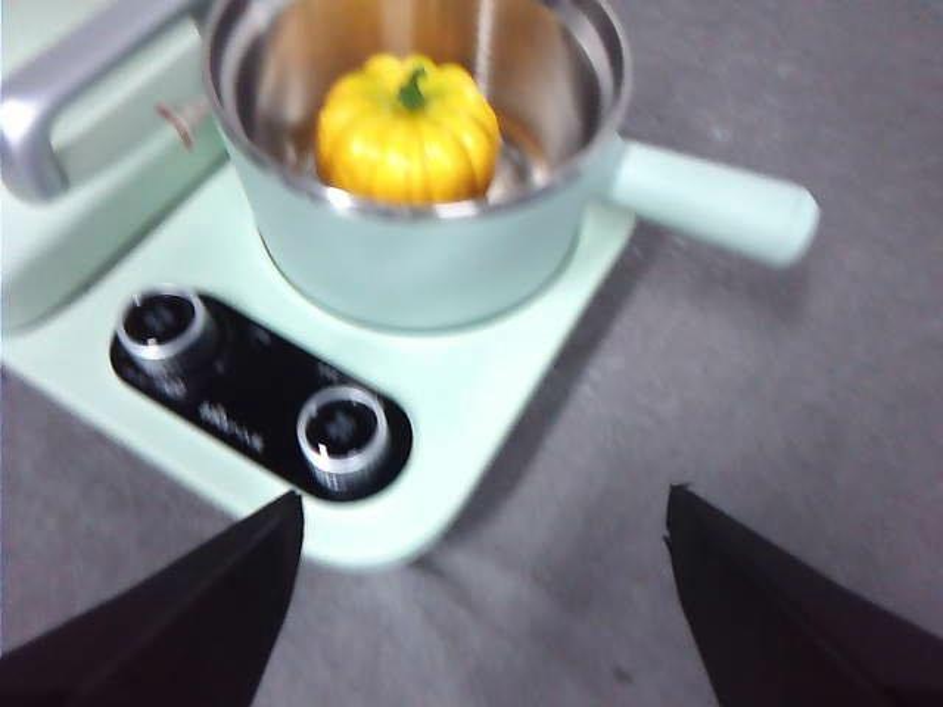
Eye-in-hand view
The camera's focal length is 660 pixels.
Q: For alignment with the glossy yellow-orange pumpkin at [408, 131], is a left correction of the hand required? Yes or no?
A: yes
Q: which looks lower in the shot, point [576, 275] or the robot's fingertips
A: The robot's fingertips are lower in the shot.
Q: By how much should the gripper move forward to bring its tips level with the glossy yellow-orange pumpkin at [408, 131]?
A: About 185 mm along the axis.
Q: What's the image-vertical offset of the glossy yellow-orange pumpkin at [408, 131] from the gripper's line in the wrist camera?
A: A correction of 57 mm up.
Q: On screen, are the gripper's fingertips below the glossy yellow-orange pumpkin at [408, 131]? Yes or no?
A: Yes.
